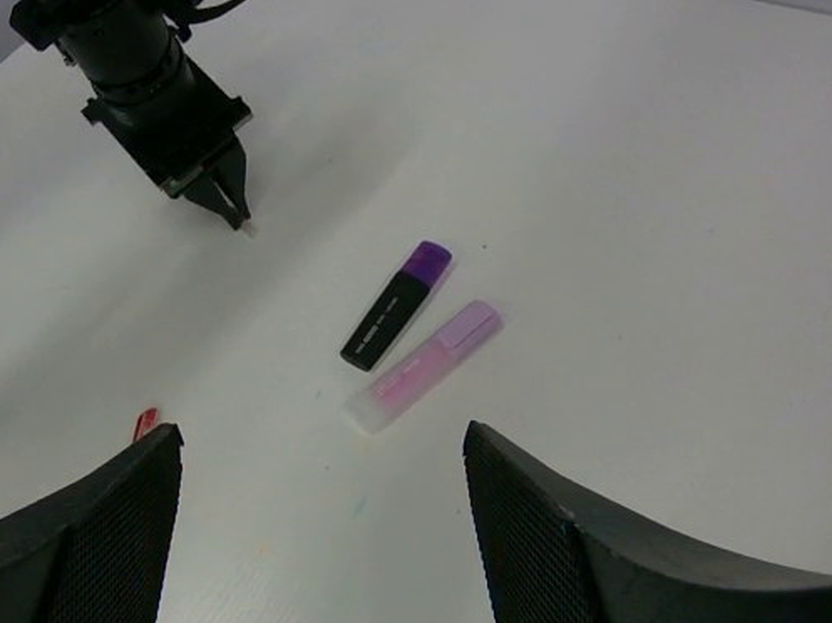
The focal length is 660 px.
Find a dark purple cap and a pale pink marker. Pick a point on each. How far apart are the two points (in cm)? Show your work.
Dark purple cap: pixel (429, 260), depth ≈ 45.3 cm
Pale pink marker: pixel (400, 389), depth ≈ 40.9 cm
Difference in the image plane ≈ 9.0 cm
Depth difference = 45.3 - 40.9 = 4.4 cm
Total distance = √(difference in the image plane² + depth difference²) = √(9.0² + 4.4²) = 10.0 cm
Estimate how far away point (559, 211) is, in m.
0.478
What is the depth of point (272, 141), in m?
0.553
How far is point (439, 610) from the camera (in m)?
0.353
